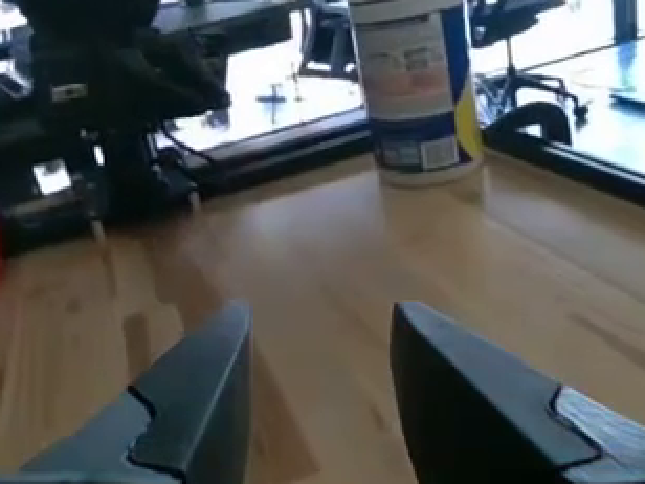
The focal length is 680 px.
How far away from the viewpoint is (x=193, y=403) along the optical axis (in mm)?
71

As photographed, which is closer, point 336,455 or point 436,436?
point 436,436

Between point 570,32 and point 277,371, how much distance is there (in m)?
3.711

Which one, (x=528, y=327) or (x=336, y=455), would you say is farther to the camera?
(x=528, y=327)

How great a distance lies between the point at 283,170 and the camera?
77.3cm

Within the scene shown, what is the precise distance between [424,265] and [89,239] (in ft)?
1.175

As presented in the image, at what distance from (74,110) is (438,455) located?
1.521 ft

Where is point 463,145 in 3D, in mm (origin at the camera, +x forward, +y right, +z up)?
(656, 132, 92)

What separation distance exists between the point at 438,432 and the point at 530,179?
1.910 ft

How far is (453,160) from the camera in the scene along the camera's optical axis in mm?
657

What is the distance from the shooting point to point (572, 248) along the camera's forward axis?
0.512m

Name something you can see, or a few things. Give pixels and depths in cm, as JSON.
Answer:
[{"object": "large white bottle", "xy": [415, 32], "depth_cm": 60.3}]

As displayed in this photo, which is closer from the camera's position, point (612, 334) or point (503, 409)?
point (503, 409)

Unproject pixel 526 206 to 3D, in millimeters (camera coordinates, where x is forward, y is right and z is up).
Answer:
(588, 170, 31)

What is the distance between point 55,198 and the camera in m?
0.798

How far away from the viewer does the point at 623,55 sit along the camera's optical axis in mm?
3687

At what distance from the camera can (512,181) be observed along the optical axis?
645mm

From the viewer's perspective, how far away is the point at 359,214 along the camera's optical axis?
0.635 metres
